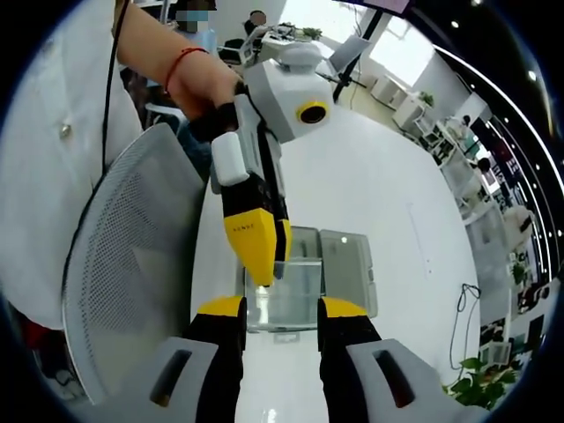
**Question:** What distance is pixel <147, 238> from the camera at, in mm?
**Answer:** 208 millimeters.

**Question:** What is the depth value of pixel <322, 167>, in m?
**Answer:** 0.449 meters.

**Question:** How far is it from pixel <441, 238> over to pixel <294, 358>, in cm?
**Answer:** 63.7 centimeters.

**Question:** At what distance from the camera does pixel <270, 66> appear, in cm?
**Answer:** 11.5 centimeters.

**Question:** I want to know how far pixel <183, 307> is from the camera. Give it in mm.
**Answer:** 240 millimeters.

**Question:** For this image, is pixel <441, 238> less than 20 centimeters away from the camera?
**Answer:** No.

